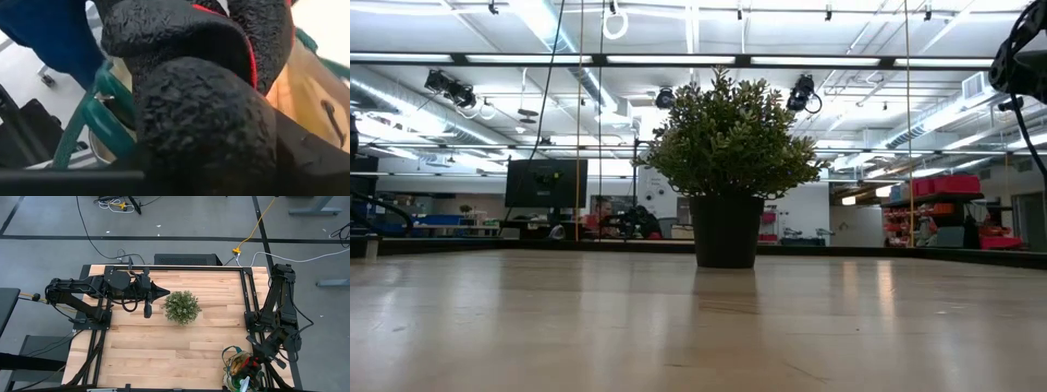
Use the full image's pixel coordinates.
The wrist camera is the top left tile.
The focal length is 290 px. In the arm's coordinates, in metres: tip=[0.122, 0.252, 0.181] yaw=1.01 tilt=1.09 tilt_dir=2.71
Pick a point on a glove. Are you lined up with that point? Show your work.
Glove: at (206, 41)
Spot straight below the gripper: (222, 108)
Gap right in the image ≈ 0.001 m
Gap up in the image ≈ 0.003 m
Image right, in the arm's axes = (cos(yaw), sin(yaw)) = (cos(1.01), sin(1.01)) = (0.532, 0.847)
Image up, in the arm's axes = (-sin(yaw), cos(yaw)) = (-0.847, 0.532)
Move = gap right × image right + gap up × image up = 0.001 × (0.532, 0.847) + 0.003 × (-0.847, 0.532) = (-0.002, 0.002) m
New position = tip + move = (0.122, 0.252) + (-0.002, 0.002) = (0.120, 0.254) m
Length of the move = √((-0.002)² + 0.002²) = 0.003 m
Lined up (within 0.02 m)? 0.003 < 0.02, so yes
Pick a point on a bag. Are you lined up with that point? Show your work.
Bag: at (331, 121)
Spot straight below the gripper: (222, 108)
Gap right in the image ≈ 0.052 m
Gap up in the image ≈ 0.019 m (as if seen from straight overhead; perspective puts the point's pixel below the landing spot)
Image right, in the arm's axes = (cos(yaw), sin(yaw)) = (cos(1.01), sin(1.01)) = (0.532, 0.847)
Image up, in the arm's axes = (-sin(yaw), cos(yaw)) = (-0.847, 0.532)
Move = gap right × image right + gap up × image up = 0.052 × (0.532, 0.847) + 0.019 × (-0.847, 0.532) = (0.012, 0.054) m
New position = tip + move = (0.122, 0.252) + (0.012, 0.054) = (0.134, 0.306) m
Length of the move = √(0.012² + 0.054²) = 0.055 m
Lined up (within 0.02 m)? 0.055 ≥ 0.02, so no
